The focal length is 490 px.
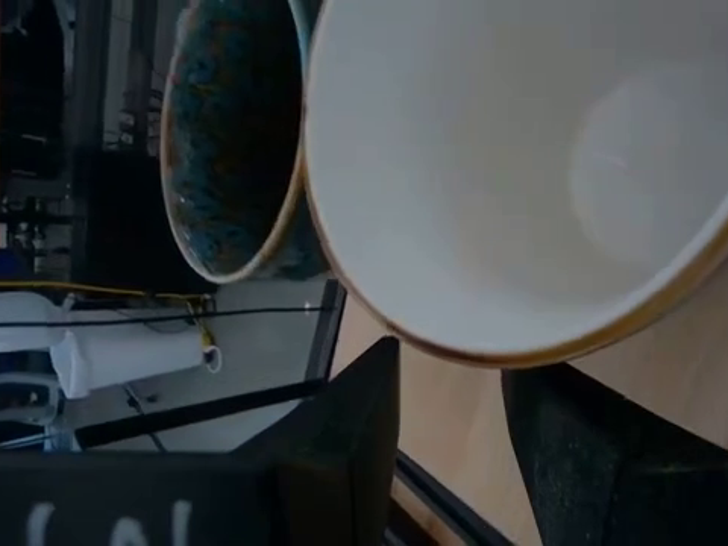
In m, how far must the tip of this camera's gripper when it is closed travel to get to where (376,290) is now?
0.03

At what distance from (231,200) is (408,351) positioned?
11.9cm

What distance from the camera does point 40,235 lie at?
2.39 m

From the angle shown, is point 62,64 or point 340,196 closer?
point 340,196

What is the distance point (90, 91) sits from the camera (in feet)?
7.28

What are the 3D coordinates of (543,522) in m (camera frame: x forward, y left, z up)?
(0.081, -0.031, -0.043)

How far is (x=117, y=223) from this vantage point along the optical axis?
2159 mm

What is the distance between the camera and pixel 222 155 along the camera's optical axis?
0.20 metres

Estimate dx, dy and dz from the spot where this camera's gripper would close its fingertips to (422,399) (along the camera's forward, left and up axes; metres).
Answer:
(0.146, -0.009, -0.046)

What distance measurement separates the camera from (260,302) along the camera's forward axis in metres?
2.15

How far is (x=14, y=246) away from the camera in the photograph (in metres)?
2.34

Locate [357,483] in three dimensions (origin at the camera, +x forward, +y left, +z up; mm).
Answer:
(61, 1, -26)

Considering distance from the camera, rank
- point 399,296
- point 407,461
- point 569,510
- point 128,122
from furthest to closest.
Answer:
point 128,122
point 407,461
point 399,296
point 569,510

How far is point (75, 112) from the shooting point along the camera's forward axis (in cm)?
221.2

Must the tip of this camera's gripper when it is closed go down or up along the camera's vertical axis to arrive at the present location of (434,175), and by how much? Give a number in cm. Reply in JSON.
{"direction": "up", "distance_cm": 4.4}

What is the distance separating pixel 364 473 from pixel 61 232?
2753 millimetres

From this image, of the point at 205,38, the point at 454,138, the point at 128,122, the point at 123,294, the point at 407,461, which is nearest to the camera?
the point at 454,138

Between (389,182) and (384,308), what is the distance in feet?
0.11

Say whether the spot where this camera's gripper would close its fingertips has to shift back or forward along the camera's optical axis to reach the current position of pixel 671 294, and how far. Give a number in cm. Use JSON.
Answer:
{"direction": "back", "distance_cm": 5.4}

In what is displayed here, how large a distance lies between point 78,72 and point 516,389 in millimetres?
2563

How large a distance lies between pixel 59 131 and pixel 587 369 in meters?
2.60

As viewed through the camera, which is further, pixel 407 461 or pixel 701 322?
pixel 407 461

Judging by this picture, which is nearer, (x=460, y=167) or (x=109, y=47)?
(x=460, y=167)

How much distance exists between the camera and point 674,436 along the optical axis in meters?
0.06

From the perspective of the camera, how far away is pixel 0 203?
228.7 cm

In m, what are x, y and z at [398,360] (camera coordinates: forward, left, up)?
(0.096, -0.007, -0.017)

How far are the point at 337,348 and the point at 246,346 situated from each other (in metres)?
2.02
